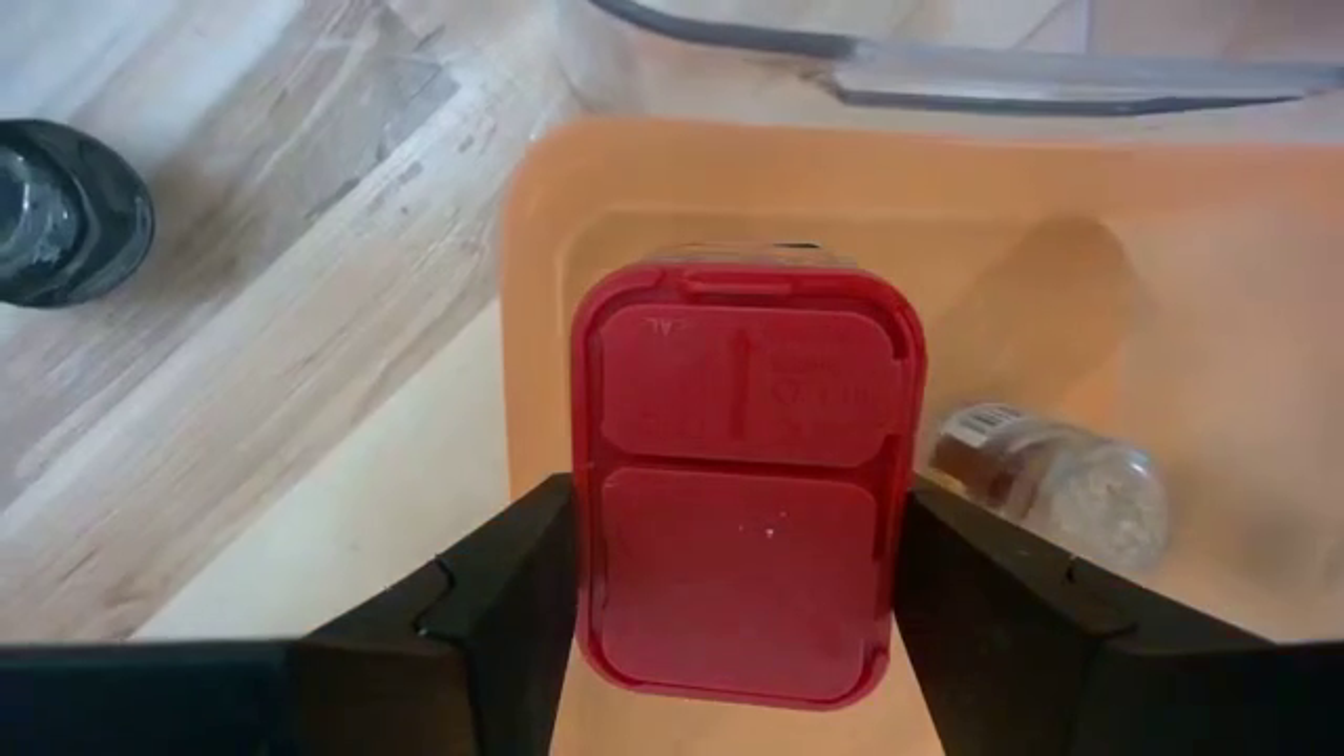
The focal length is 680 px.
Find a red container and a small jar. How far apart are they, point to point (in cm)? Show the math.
Red container: pixel (748, 385), depth ≈ 9.3 cm
Small jar: pixel (1046, 473), depth ≈ 15.6 cm
Offset in the image plane ≈ 7.8 cm
Depth offset = 15.6 - 9.3 = 6.3 cm
Straight-line distance = √(offset in the image plane² + depth offset²) = √(7.8² + 6.3²) = 10.0 cm
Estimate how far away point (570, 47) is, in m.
0.17
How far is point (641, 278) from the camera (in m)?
0.09
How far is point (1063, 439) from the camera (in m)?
0.16
